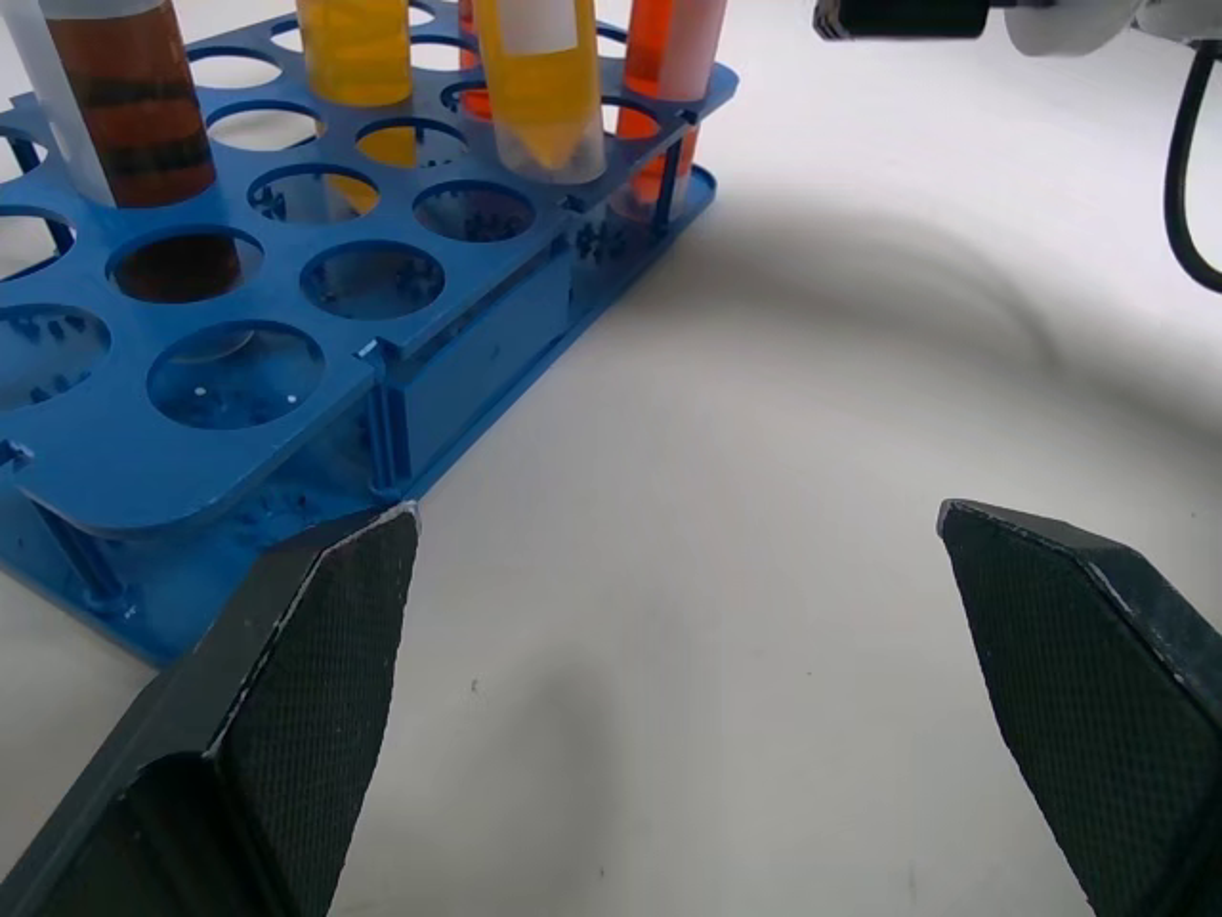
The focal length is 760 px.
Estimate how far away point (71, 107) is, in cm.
14.9
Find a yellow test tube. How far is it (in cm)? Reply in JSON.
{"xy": [537, 42], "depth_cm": 16.6}
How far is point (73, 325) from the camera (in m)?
0.148
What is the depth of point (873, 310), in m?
0.246
